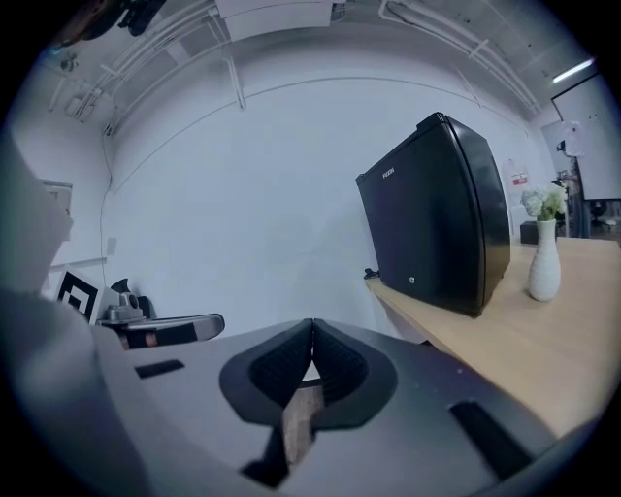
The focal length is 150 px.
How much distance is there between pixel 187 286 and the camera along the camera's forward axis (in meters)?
0.81

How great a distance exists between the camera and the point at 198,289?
80.9 centimetres

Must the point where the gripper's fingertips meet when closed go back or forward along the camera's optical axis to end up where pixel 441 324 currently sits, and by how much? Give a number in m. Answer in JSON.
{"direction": "forward", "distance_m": 0.181}

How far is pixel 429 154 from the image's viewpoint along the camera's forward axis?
0.826ft

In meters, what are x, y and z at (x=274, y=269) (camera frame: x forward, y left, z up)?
(0.801, 0.219, -0.119)

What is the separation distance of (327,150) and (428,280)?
817 mm

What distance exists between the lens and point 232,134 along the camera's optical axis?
2.441ft

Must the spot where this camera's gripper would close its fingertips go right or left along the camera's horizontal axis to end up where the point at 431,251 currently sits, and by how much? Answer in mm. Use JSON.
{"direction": "right", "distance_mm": 328}

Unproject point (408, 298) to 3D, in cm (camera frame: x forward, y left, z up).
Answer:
(47.4, -35.2, -18.7)

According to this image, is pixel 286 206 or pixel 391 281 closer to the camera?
pixel 391 281

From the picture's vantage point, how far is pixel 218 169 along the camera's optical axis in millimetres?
760

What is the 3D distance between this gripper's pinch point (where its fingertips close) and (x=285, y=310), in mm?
794

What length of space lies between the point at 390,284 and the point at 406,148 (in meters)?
0.50

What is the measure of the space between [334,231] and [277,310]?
567 millimetres

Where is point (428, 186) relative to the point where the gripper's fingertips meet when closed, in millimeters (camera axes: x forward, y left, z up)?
(182, -289, 204)

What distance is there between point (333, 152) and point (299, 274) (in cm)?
73.1

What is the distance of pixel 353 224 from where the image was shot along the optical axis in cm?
78.9

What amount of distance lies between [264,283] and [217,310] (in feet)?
1.31

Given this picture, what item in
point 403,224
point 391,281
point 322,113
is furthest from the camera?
point 322,113

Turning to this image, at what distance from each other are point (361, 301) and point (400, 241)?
50.4 cm

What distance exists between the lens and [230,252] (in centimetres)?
79.4

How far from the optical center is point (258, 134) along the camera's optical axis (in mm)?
748

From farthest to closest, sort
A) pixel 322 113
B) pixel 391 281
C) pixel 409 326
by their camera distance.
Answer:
1. pixel 409 326
2. pixel 322 113
3. pixel 391 281

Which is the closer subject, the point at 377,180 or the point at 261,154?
the point at 377,180

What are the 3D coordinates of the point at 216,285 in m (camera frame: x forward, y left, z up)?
(0.807, 0.604, -0.236)

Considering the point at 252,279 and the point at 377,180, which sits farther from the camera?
the point at 252,279

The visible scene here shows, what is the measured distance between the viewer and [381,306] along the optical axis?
810 mm
